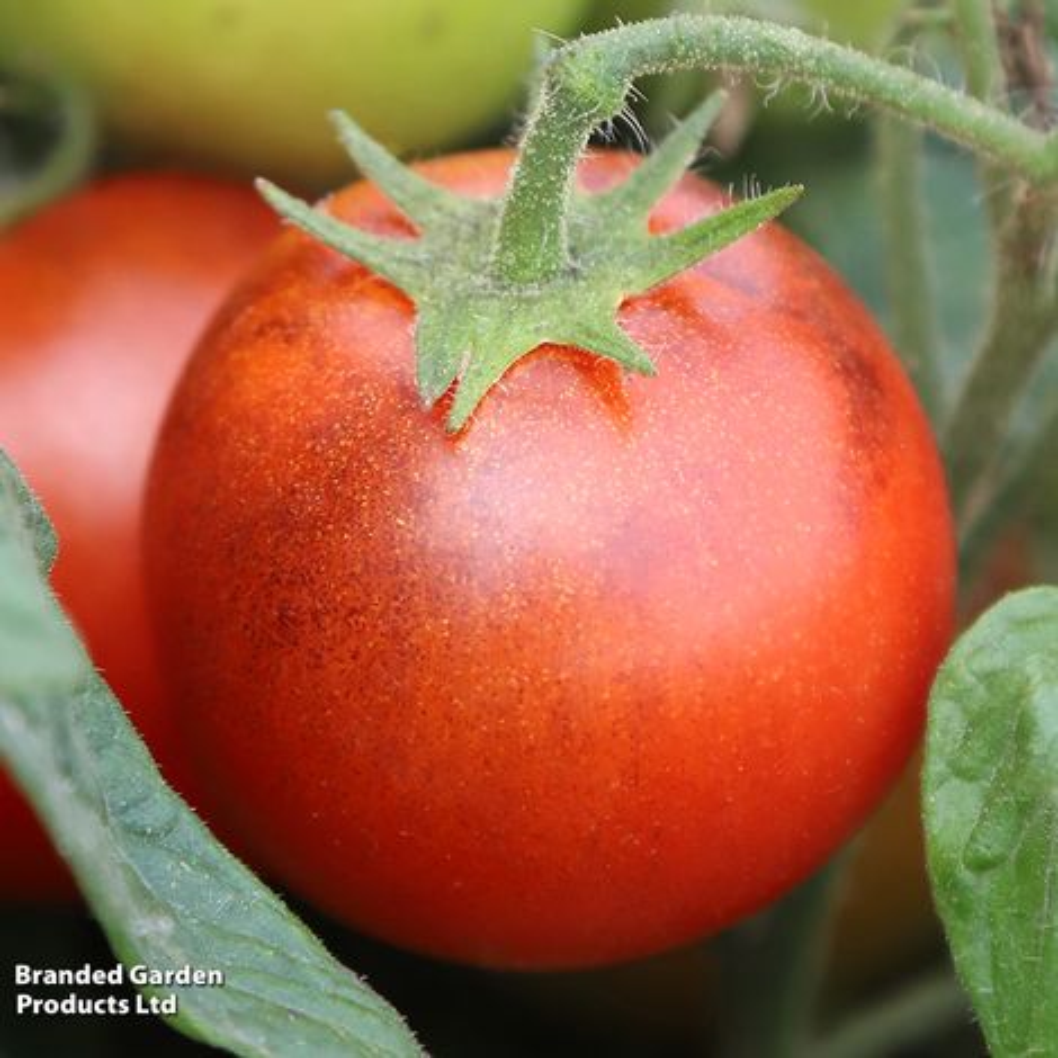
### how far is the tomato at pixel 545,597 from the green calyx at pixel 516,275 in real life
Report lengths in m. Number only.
0.031

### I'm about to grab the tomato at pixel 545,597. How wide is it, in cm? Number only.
6.5

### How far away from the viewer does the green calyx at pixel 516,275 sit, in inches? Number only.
10.0

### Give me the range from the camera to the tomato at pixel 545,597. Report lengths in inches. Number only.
9.4

